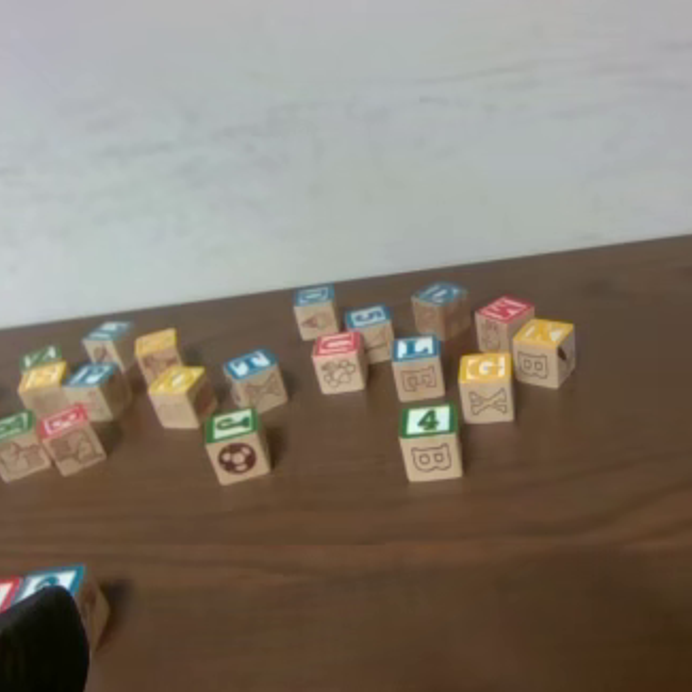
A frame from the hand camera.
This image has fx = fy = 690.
How wide does the hand have to open to take the block at (431, 448)?
around 3.0 centimetres

If I'm looking through this camera, how far away is the block at (431, 448)?
around 36.6 centimetres

